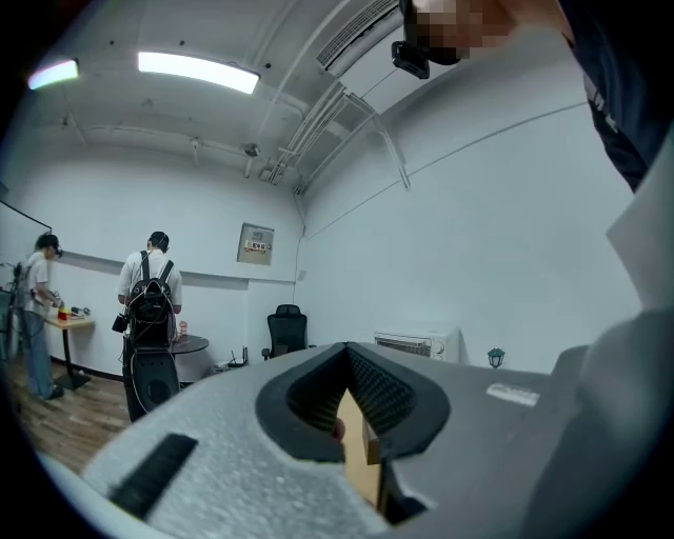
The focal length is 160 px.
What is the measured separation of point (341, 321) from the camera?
5.119 feet

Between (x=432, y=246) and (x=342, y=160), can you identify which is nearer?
(x=432, y=246)

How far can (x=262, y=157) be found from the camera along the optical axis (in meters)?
1.892

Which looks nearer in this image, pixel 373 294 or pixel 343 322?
pixel 373 294

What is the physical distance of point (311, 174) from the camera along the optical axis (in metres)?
2.323

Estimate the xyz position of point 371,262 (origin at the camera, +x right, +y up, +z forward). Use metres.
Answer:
(0.261, 0.046, 1.368)

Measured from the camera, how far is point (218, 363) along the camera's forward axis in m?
1.516

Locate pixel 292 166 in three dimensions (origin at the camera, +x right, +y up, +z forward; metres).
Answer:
(-0.745, 1.540, 2.124)

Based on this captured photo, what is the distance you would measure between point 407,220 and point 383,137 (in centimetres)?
95.6

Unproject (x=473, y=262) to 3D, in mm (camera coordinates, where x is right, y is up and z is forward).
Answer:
(753, 30, 755)

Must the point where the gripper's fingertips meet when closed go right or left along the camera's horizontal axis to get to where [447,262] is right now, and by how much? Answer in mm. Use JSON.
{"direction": "right", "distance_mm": 646}

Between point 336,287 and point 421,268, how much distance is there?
3.068ft

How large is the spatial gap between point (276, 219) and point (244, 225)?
19.47 inches

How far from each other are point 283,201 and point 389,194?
1.856 m

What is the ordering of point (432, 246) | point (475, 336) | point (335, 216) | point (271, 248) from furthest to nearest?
point (271, 248)
point (335, 216)
point (432, 246)
point (475, 336)

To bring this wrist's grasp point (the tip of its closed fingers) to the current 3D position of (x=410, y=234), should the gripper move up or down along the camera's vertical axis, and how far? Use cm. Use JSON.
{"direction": "up", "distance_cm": 30.3}

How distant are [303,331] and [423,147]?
2.419 metres

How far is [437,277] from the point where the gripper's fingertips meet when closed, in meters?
1.006

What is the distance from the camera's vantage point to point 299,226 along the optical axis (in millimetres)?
2533

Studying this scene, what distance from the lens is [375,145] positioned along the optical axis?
4.848ft

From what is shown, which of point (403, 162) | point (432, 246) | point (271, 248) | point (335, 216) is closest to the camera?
point (432, 246)

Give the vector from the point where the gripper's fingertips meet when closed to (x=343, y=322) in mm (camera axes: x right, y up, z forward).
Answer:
(18, -493, 1425)

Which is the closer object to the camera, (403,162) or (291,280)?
(403,162)

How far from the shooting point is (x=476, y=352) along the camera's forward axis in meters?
0.659

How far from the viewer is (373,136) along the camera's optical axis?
1513mm

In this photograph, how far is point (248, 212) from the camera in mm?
2071

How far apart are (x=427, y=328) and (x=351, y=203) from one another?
1420 mm
